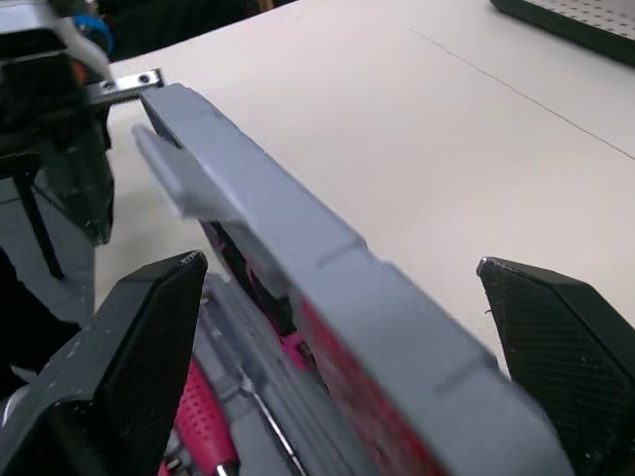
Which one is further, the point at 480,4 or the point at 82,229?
the point at 480,4

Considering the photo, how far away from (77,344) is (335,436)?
150 mm

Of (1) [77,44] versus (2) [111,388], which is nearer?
(2) [111,388]

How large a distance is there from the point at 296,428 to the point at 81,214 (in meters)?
0.156

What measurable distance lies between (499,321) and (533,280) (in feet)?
0.053

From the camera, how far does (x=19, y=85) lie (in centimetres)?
18.6

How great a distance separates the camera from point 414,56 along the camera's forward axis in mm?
447

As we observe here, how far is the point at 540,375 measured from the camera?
74mm

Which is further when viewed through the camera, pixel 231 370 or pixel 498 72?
pixel 498 72

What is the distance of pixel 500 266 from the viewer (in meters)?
0.091

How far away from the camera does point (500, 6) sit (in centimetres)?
46.5

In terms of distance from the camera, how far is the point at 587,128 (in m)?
0.322

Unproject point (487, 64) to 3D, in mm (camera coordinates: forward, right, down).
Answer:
(408, 173, -177)

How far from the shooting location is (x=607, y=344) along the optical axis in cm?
6.1

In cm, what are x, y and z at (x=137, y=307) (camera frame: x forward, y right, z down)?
(6.7, -3.0, 1.2)

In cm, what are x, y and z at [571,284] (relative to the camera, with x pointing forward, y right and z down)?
(7.4, 4.7, 0.9)

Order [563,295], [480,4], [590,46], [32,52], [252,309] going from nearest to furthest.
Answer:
[563,295] → [32,52] → [252,309] → [590,46] → [480,4]

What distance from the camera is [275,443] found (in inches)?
7.47

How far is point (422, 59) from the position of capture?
0.439 m

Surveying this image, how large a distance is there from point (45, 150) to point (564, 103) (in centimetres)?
39.1

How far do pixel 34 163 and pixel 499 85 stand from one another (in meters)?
0.383

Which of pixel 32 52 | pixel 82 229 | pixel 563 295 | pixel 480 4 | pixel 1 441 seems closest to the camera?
pixel 1 441

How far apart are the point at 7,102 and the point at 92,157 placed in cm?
4.4
